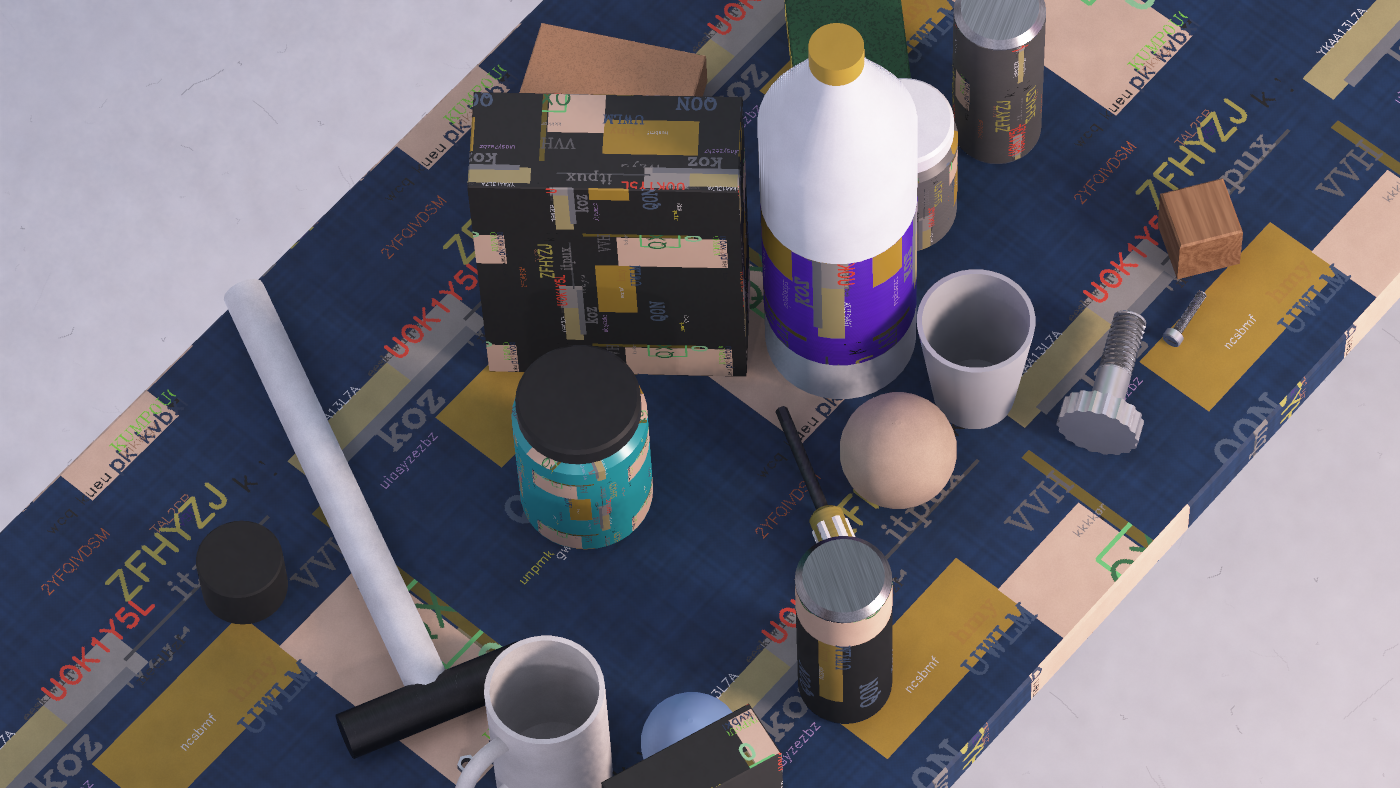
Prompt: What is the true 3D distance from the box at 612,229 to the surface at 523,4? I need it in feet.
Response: 3.5 feet

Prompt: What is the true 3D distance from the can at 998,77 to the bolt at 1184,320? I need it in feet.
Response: 0.6 feet

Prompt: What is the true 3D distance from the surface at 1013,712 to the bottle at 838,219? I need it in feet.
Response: 1.0 feet

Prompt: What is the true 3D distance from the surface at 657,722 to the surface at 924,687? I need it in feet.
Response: 0.5 feet

